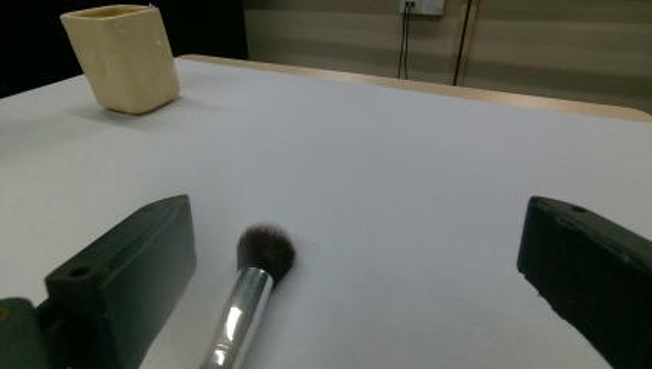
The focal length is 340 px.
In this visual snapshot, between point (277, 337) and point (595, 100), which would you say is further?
point (595, 100)

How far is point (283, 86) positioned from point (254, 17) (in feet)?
4.663

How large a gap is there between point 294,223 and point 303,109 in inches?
7.71

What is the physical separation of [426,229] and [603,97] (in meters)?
1.478

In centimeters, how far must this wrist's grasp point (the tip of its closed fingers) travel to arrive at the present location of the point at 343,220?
12.6

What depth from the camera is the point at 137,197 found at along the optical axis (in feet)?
0.879

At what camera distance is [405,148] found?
313 mm

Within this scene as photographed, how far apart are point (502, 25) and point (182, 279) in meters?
1.531

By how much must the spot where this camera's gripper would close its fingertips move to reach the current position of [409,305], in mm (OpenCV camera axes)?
(37, 59, 68)

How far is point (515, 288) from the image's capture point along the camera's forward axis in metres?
0.185

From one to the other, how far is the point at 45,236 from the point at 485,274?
29.5 centimetres

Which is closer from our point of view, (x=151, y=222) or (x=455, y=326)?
(x=151, y=222)

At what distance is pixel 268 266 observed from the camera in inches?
7.36

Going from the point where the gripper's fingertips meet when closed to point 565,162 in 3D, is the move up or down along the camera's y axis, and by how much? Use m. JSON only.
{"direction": "up", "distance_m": 0.025}

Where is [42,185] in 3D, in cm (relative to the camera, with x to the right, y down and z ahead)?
(-24.5, 0.1, 28.7)

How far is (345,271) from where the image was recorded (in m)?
0.201

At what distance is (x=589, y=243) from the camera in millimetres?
69

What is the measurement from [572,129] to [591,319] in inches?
12.95

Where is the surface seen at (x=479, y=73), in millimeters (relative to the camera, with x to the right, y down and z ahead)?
(647, -468, 1402)

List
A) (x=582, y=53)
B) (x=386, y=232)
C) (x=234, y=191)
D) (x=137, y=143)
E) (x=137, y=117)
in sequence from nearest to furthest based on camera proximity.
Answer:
(x=386, y=232) → (x=234, y=191) → (x=137, y=143) → (x=137, y=117) → (x=582, y=53)

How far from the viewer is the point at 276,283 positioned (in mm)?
194

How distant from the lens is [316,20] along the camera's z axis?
154.0 cm

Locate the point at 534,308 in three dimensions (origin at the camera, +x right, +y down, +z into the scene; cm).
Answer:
(11.0, 6.5, 17.4)

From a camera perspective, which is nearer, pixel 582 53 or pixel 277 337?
pixel 277 337

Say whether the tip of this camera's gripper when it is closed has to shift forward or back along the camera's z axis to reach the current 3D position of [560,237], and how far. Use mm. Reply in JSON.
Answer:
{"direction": "back", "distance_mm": 36}

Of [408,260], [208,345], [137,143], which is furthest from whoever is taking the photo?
[137,143]

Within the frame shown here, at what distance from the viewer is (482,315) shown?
17.3 centimetres
